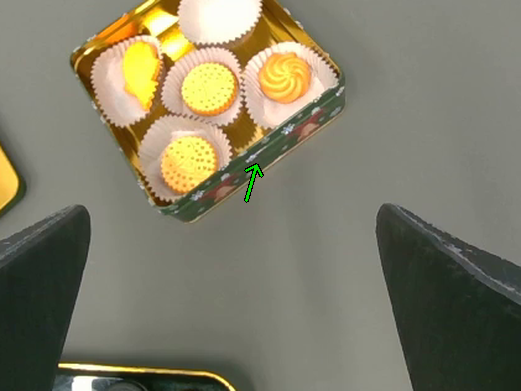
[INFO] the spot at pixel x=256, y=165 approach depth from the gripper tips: 6 inches
